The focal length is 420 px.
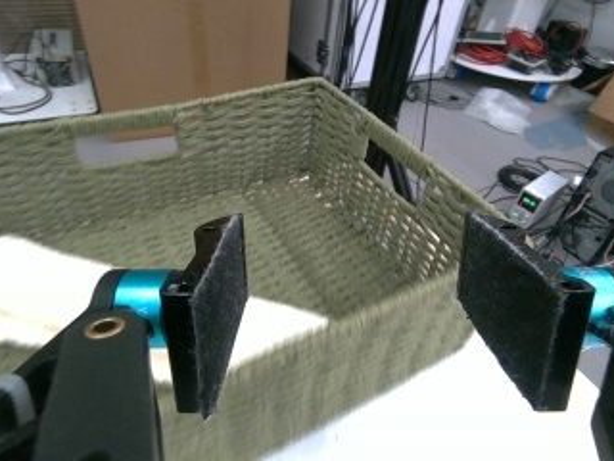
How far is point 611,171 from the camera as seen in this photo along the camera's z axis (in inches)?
48.13

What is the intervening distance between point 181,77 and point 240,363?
5.411 ft

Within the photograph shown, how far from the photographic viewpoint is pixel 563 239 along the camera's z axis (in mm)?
1388

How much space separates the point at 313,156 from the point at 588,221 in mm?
1248

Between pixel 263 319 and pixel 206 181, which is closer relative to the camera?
pixel 263 319

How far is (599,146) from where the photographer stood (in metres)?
2.047

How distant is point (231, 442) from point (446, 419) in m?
0.154

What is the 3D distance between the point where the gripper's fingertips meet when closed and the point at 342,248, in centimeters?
28.0

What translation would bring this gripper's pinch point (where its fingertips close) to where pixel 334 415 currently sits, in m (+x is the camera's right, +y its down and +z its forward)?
(0.009, 0.116, 0.162)

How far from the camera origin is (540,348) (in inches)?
2.81

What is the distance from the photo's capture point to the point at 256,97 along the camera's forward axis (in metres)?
0.384

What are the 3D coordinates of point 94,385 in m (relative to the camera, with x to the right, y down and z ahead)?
(-0.027, 0.020, 0.054)

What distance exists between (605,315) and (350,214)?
0.348m

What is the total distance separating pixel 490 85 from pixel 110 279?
9.017 ft

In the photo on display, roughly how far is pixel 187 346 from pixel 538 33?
122.33 inches

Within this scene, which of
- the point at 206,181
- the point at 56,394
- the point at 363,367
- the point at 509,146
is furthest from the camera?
the point at 509,146

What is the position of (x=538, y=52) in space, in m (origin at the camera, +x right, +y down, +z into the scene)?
(1.298, -0.997, 2.312)

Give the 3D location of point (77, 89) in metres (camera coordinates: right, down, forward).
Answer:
(-0.962, -0.592, 1.746)

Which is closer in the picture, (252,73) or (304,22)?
(252,73)

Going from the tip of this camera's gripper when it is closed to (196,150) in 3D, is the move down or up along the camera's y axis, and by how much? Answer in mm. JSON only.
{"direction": "up", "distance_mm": 81}

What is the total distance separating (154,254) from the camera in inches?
14.54

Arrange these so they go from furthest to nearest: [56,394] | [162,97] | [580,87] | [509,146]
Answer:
[580,87], [509,146], [162,97], [56,394]

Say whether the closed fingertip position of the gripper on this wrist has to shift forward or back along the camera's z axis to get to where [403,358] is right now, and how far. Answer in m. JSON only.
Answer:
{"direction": "forward", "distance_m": 0.159}

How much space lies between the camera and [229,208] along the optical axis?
422 mm

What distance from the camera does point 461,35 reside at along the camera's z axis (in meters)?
2.410

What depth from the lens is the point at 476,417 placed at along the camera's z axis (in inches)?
11.44

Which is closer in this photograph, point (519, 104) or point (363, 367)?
point (363, 367)
